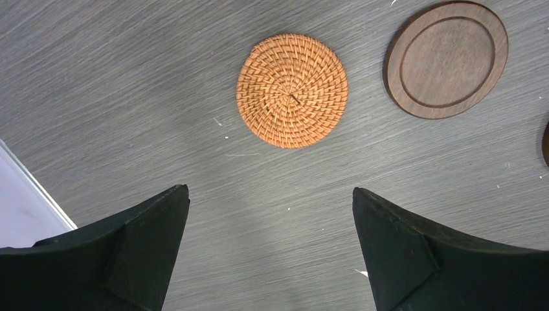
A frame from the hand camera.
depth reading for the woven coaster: 24.5 centimeters
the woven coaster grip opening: 9.6 centimeters
